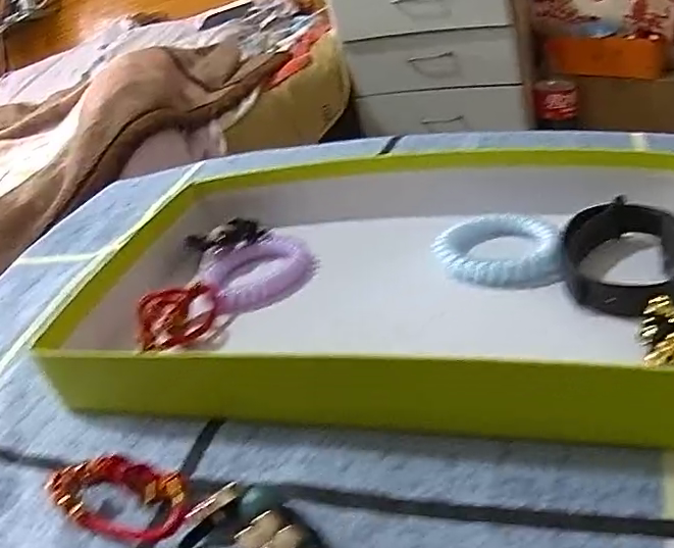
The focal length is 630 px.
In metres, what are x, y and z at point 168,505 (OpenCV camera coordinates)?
(-0.055, 0.072, 0.187)

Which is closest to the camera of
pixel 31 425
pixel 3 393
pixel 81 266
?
pixel 31 425

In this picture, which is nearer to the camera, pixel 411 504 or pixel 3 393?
pixel 411 504

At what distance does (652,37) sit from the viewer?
1.326 meters

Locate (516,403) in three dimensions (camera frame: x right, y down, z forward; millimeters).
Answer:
(50, 35, 167)

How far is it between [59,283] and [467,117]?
3.756ft

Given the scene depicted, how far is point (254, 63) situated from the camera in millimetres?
1313

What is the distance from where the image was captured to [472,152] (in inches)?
11.37

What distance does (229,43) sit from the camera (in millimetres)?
1399

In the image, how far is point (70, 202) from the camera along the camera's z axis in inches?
28.93

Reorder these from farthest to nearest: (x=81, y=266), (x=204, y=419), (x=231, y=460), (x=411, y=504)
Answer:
(x=81, y=266) > (x=204, y=419) > (x=231, y=460) > (x=411, y=504)

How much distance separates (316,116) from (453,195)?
1.050 metres

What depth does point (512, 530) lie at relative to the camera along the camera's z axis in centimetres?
15.0

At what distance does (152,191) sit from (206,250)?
17.5 cm

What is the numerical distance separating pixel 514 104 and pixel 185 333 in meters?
1.201

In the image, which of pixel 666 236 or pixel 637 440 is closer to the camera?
pixel 637 440

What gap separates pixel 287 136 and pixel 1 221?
608 mm

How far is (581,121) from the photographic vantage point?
146.8 centimetres

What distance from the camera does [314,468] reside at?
0.607 feet

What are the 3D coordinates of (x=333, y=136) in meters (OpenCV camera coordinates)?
(-0.010, -0.339, 1.511)

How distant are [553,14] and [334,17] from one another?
1.754 feet

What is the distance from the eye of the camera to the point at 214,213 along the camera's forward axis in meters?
0.347

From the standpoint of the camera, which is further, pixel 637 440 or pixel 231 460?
pixel 231 460
